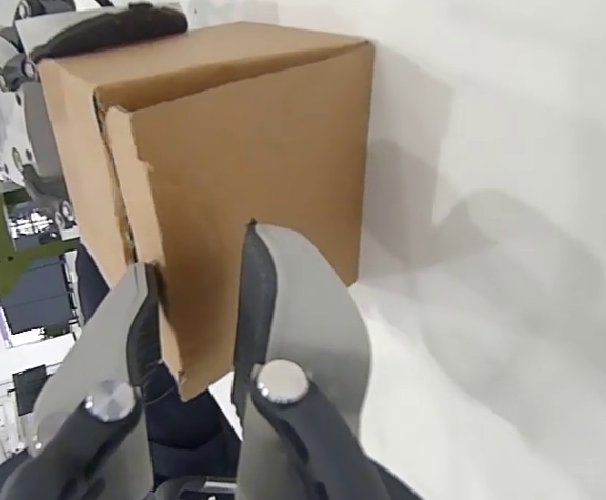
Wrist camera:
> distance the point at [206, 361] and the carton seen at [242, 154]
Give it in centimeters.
6.0 cm
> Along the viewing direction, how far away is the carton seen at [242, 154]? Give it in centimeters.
12.7 cm
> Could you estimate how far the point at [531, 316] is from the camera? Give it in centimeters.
12.4 cm
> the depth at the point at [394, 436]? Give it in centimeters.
19.3 cm
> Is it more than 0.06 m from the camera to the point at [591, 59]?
yes
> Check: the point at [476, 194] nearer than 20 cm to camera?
yes
